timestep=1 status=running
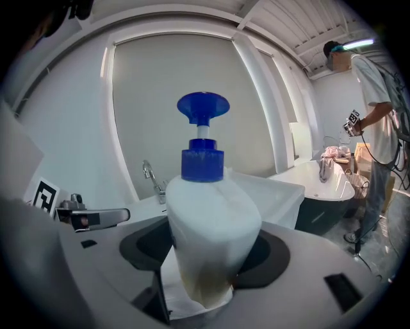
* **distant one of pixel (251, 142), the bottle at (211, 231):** Pixel (251, 142)
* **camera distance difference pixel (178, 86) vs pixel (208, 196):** 0.63m
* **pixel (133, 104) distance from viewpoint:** 0.59m
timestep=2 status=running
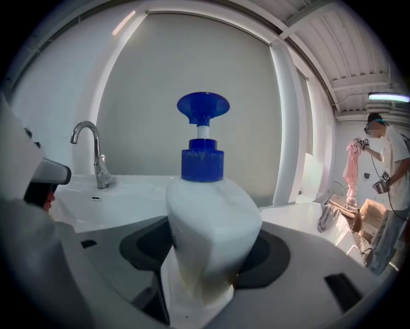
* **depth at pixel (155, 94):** 0.49m
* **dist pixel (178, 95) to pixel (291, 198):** 1.34m
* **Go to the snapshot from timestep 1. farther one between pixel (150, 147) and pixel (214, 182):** Pixel (150, 147)
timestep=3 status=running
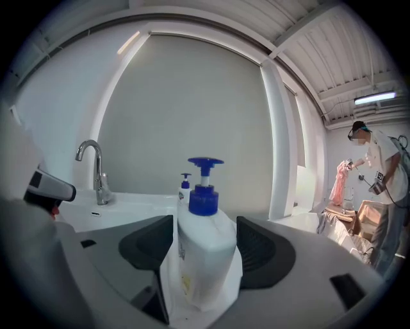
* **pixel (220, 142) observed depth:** 0.72m
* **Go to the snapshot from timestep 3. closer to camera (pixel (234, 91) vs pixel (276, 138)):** Pixel (234, 91)
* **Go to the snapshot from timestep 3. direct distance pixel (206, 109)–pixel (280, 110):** 0.86m
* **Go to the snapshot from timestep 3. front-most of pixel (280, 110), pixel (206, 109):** Pixel (206, 109)
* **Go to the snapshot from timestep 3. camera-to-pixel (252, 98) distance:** 0.86m
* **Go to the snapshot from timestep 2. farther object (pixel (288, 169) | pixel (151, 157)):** Pixel (288, 169)
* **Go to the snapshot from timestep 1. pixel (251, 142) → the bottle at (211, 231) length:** 1.11m
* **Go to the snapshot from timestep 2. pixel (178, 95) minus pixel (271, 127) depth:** -0.24m
